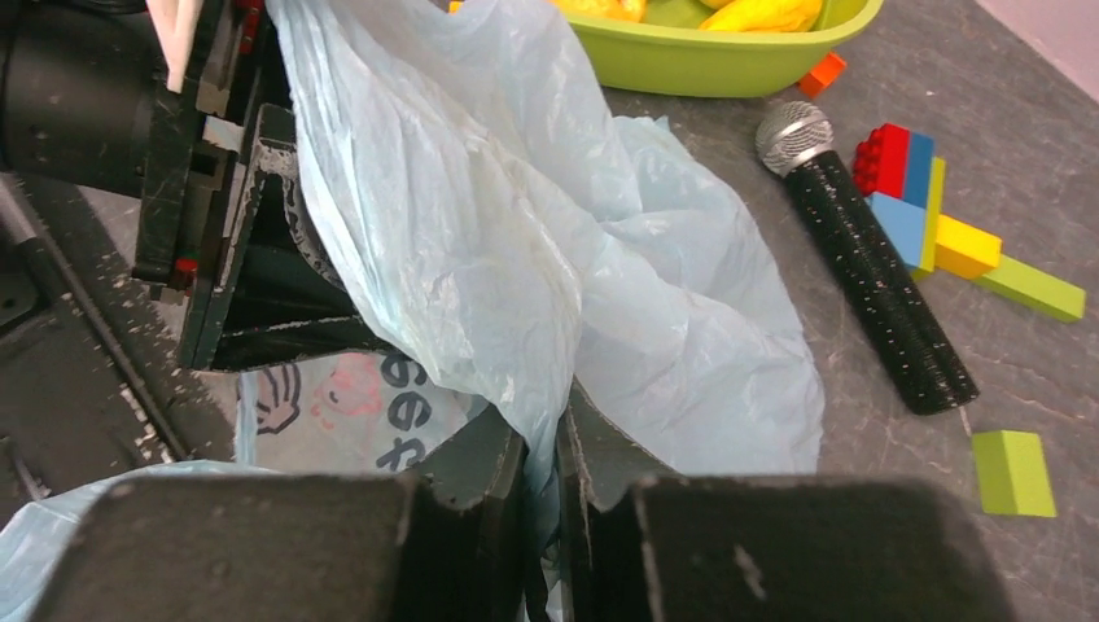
Along its longest axis, the green block seen at (1012, 476) measures 5 cm.
Going straight from the green block seen at (1012, 476) to the green bowl seen at (653, 57) covers 34 cm.
